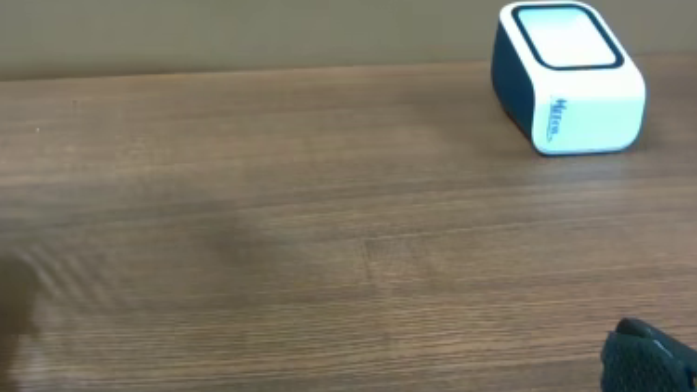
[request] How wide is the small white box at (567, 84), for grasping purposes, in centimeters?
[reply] 11.6 centimeters
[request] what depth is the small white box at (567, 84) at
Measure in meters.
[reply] 0.449 meters
